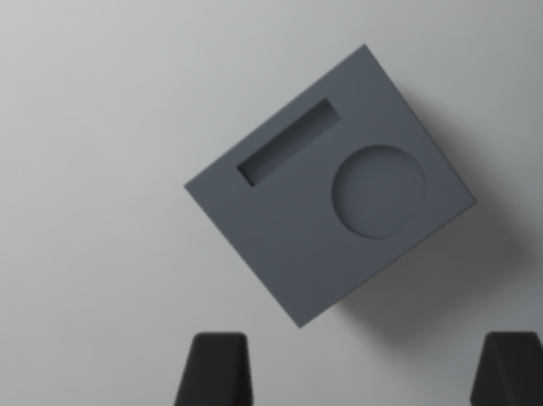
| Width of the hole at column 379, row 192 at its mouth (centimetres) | 3.2 |
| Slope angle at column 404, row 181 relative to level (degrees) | 0 |
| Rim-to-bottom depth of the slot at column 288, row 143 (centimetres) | 0.6 |
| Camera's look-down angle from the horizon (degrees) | 79 |
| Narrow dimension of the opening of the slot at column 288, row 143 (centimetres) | 0.8 |
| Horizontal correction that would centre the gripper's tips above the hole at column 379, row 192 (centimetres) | 2.7 |
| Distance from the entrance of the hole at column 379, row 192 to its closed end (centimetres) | 0.4 |
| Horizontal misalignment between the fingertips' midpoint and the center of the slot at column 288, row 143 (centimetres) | 4.6 |
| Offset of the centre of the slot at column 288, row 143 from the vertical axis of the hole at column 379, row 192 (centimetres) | 3.4 |
